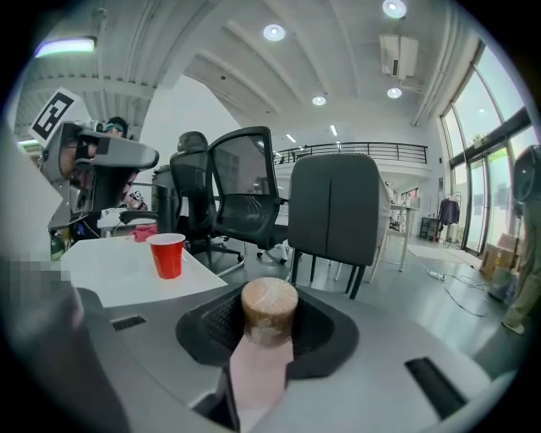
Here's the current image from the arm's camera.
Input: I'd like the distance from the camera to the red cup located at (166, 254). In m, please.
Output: 0.19 metres
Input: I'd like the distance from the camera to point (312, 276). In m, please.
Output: 1.09 metres
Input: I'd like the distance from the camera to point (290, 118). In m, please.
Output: 5.23 metres
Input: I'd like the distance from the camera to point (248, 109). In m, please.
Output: 5.08 metres
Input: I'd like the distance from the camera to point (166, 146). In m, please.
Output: 1.49 metres
